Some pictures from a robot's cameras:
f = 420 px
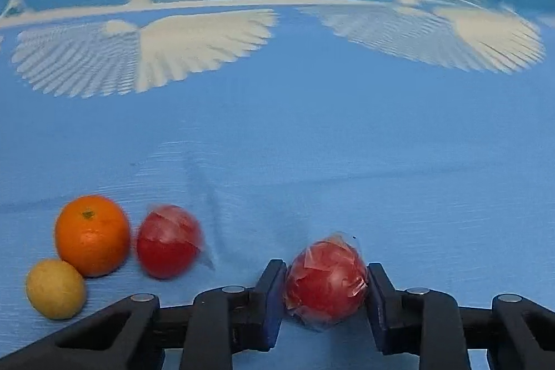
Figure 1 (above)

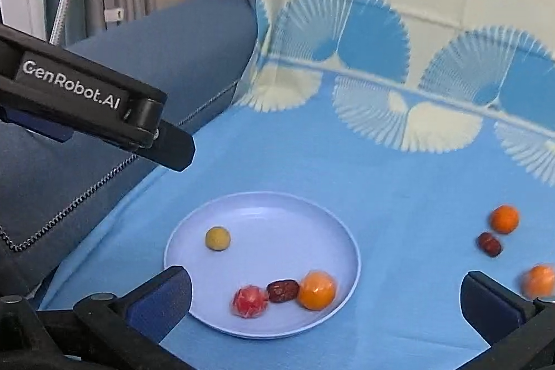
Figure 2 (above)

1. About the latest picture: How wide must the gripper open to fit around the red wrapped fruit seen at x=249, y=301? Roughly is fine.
Just about 3 centimetres.
